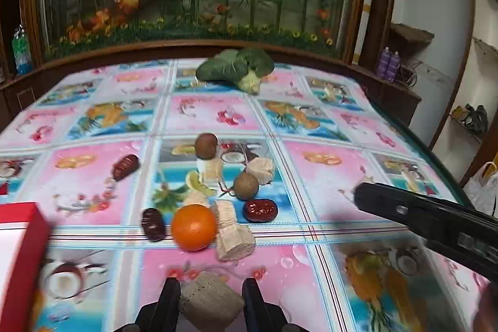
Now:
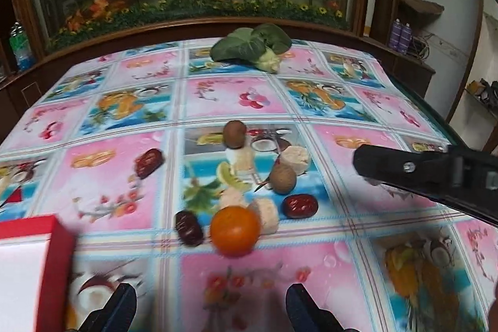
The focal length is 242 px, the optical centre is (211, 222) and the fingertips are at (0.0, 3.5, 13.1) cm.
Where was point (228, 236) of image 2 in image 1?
[185, 230]
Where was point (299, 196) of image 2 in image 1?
[258, 200]
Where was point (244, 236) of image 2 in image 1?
[201, 231]
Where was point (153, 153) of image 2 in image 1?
[130, 158]
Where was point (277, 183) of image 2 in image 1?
[239, 189]
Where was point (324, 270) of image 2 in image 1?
[280, 270]
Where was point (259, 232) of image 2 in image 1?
[217, 230]
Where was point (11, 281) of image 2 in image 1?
out of view
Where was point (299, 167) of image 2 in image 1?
[263, 176]
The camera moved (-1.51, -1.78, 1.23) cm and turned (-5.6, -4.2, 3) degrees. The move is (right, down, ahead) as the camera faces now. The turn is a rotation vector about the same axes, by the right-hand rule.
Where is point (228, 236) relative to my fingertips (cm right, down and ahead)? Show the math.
Match in image 1: (185, 230)
Lens distortion: small
Corrected for the turn = (185, 230) rotated by (5.6, 4.2, -3) degrees = (203, 207)
Disparity in y = 207 - 236 = -29 px
Pixels from centre = 207 - 222 = -15 px
Depth = (focal length · move down - pixels from centre · move ahead) / disparity = (242 · (-1.78) - (-15) · 1.23) / (-29) = (-430.76 - (-18.45)) / (-29) = -412.31 / (-29) = 14.2 cm
Right of the camera = (x - centre x) · depth / focal length = (228 - 211) · 14.2 / 242 = 1.0 cm
Down from the camera = (y - centre y) · depth / focal length = (236 - 222) · 14.2 / 242 = 0.8 cm
From the fingertips = (right, down, depth) - fingertips = (1.0, 0.8, 14.2) - (0.0, 3.5, 13.1) = (1.0, -2.7, 1.1) cm
Between the fingers? no
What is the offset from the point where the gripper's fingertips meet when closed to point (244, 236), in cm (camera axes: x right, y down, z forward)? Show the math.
Match in image 1: (201, 231)
Lens distortion: small
Corrected for the turn = (201, 231) rotated by (5.6, 4.2, -3) degrees = (219, 207)
Disparity in y = 207 - 236 = -29 px
Pixels from centre = 207 - 222 = -15 px
Depth = (focal length · move down - pixels from centre · move ahead) / disparity = (242 · (-1.78) - (-15) · 1.23) / (-29) = (-430.76 - (-18.45)) / (-29) = -412.31 / (-29) = 14.2 cm
Right of the camera = (x - centre x) · depth / focal length = (244 - 211) · 14.2 / 242 = 1.9 cm
Down from the camera = (y - centre y) · depth / focal length = (236 - 222) · 14.2 / 242 = 0.8 cm
From the fingertips = (right, down, depth) - fingertips = (1.9, 0.8, 14.2) - (0.0, 3.5, 13.1) = (1.9, -2.7, 1.1) cm
Between the fingers? no
